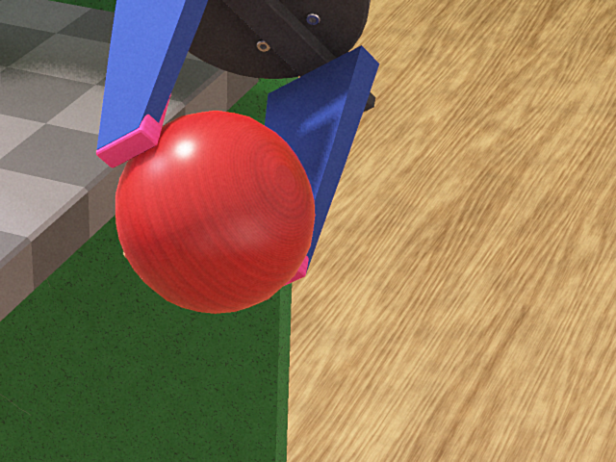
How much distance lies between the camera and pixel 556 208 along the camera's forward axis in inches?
99.53

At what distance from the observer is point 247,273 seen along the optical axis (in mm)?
498

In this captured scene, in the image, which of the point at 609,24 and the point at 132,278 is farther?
the point at 609,24

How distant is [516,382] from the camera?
6.963 feet

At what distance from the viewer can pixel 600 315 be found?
2.268 m

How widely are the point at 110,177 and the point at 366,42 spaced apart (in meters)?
2.243

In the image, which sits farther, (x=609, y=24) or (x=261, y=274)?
(x=609, y=24)

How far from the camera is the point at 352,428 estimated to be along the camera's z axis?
2026 millimetres

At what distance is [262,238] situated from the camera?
495 mm

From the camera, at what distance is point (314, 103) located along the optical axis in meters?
0.588

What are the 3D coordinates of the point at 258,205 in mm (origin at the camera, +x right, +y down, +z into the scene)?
(-14, -7, 494)

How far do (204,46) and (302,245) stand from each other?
4.96 inches

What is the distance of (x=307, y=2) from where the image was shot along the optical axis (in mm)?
587

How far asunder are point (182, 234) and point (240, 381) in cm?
65.1

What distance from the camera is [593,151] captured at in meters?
2.699

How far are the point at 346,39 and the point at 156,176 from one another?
127 millimetres

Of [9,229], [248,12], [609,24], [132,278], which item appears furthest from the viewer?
[609,24]

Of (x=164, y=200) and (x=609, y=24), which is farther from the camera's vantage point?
(x=609, y=24)

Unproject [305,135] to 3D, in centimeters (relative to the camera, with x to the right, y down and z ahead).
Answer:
(-0.1, -3.2, 57.9)

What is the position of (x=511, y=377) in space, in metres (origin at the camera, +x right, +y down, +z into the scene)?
(0.251, 0.181, 2.131)

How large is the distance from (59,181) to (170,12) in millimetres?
313

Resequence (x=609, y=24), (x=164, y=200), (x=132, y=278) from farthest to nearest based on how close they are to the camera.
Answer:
(x=609, y=24), (x=132, y=278), (x=164, y=200)

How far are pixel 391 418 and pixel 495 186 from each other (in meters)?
0.636
